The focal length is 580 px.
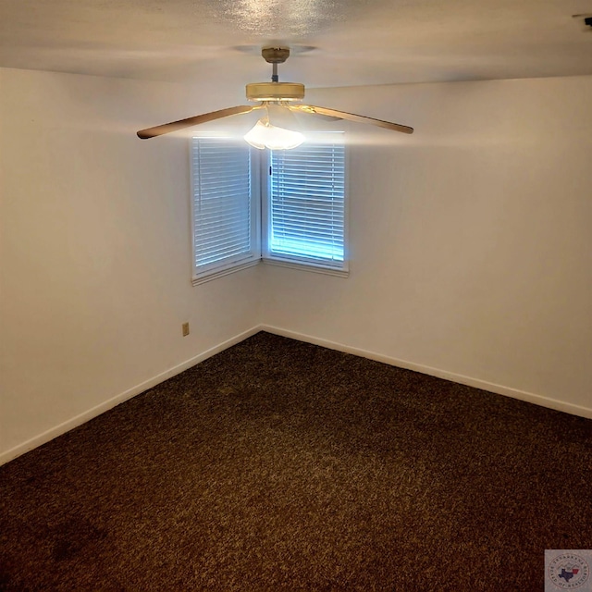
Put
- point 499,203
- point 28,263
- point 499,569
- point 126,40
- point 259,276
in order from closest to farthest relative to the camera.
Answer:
point 126,40, point 499,569, point 28,263, point 499,203, point 259,276

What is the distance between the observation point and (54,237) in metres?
3.48

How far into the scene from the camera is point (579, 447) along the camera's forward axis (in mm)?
3576

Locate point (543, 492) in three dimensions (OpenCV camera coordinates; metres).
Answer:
(1.34, 1.06, 3.14)

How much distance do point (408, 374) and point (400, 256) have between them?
933 mm

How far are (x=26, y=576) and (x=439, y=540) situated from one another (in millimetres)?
1897

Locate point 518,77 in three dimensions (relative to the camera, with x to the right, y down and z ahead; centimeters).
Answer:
(138, -136, 361)

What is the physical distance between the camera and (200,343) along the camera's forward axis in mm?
4820

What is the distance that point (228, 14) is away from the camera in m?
1.69

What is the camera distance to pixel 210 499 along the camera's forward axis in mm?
3100

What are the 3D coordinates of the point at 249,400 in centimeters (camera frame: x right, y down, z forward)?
(-33, 75, 416)

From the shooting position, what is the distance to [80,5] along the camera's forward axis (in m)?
1.57

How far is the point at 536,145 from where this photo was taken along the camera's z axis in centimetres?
377

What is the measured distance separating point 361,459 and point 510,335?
4.94ft

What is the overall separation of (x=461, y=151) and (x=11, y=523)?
3.55 metres

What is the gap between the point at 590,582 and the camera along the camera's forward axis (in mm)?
2561

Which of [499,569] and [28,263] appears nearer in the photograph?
[499,569]

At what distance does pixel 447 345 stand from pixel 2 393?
10.1 ft

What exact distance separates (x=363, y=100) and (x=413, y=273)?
4.48ft

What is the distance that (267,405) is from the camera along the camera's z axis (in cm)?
409

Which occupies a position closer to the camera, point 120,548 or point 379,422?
point 120,548

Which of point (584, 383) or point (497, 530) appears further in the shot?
point (584, 383)

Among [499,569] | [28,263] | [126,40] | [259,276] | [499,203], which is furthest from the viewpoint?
[259,276]
